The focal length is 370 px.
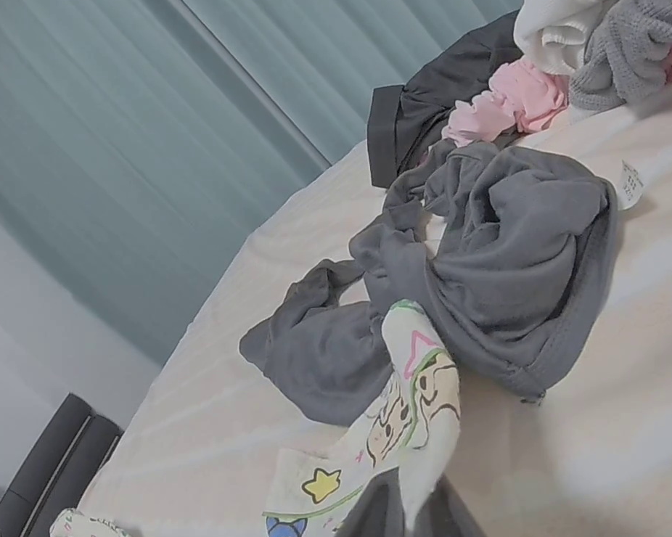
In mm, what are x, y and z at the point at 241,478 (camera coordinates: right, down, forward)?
(-74, 153, 255)

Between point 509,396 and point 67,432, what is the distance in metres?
2.207

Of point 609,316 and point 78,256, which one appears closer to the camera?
point 609,316

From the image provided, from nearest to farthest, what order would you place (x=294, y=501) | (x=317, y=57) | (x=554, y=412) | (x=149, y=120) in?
(x=554, y=412) < (x=294, y=501) < (x=317, y=57) < (x=149, y=120)

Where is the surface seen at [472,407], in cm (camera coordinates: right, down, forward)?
(6.1, 6.3, 15.6)

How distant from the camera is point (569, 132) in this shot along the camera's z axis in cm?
24.9

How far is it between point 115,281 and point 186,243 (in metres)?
0.552

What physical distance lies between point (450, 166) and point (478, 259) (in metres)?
0.138

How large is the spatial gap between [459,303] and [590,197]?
0.242 ft

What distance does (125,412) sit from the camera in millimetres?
1933

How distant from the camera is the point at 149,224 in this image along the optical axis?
171.7cm

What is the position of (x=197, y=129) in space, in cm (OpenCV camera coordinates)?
(-56.2, -54.9, 143.8)

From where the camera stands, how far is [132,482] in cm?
43.2

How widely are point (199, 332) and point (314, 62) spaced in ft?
3.226

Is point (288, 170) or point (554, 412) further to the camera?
point (288, 170)

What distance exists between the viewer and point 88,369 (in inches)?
74.89

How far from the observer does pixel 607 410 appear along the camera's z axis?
10.5cm

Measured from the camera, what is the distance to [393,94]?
437 millimetres

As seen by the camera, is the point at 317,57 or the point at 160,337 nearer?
the point at 317,57

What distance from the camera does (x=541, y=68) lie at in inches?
11.14

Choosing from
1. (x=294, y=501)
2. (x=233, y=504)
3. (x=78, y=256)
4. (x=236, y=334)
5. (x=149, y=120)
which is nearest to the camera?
(x=294, y=501)

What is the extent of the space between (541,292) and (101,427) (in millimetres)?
2250

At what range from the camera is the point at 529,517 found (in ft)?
0.333
